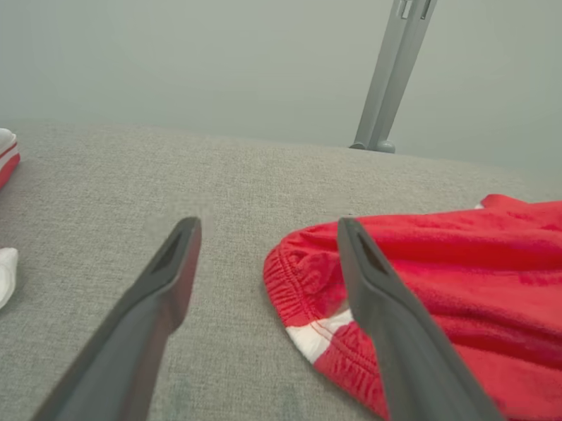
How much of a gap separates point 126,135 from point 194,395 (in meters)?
0.248

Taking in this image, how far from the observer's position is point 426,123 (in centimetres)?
64.2

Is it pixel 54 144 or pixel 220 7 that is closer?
pixel 54 144

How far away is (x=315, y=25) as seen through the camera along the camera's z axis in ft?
1.751

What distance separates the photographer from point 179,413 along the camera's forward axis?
0.137m

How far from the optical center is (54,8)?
1.588 feet

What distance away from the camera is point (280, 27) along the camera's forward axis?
20.95 inches

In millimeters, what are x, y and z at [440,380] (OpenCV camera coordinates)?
(30, 31, 65)

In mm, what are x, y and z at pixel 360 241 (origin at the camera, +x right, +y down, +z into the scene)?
(22, 9, 99)

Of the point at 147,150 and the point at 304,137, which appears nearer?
the point at 147,150

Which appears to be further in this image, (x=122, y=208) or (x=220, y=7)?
(x=220, y=7)

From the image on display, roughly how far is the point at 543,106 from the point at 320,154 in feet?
1.712

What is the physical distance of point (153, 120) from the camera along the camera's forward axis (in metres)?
0.613

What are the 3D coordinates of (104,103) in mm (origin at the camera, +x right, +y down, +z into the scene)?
(-307, -188, 582)

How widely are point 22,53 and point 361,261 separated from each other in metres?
0.665

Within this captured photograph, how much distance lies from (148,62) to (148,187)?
15.40 inches

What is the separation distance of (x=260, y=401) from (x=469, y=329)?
3.71 inches

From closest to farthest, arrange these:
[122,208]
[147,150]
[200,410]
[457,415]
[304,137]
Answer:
[457,415] → [200,410] → [122,208] → [147,150] → [304,137]

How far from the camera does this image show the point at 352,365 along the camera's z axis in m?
0.149

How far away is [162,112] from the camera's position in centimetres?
60.3

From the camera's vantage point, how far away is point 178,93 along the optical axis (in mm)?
585

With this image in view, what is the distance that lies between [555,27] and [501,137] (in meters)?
0.188

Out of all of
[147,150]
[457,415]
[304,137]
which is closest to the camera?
[457,415]
